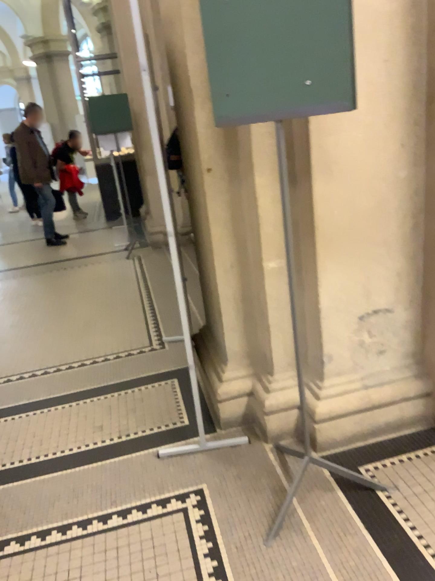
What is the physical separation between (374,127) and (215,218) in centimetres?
75

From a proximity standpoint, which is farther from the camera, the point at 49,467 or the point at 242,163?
the point at 49,467

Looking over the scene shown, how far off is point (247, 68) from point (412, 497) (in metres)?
1.65

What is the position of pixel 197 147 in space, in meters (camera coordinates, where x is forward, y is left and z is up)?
(2.11, 0.09, 0.61)

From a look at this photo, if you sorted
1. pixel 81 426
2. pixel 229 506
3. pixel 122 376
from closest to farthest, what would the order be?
pixel 229 506 → pixel 81 426 → pixel 122 376

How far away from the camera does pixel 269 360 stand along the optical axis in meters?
2.31

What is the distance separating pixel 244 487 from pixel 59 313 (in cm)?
282

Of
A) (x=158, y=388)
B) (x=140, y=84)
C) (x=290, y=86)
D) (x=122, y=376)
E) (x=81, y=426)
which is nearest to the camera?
(x=290, y=86)

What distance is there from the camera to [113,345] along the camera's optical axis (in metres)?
3.55

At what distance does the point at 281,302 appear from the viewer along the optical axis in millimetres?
2131

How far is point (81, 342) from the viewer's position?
3656mm

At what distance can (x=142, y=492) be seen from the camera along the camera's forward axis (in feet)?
6.78

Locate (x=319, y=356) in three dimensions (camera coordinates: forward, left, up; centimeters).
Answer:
(213, -44, -29)

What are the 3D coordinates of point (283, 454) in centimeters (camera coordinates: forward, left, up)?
(219, -29, -74)

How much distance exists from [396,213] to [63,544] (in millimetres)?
1846

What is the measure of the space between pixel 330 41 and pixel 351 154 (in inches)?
24.8

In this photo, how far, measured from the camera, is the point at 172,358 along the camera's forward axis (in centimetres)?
323

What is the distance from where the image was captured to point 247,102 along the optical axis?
153 centimetres

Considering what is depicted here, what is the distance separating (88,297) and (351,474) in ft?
10.8

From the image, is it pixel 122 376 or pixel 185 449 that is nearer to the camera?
pixel 185 449

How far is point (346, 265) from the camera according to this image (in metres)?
2.02

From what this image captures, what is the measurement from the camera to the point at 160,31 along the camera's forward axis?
6.92ft
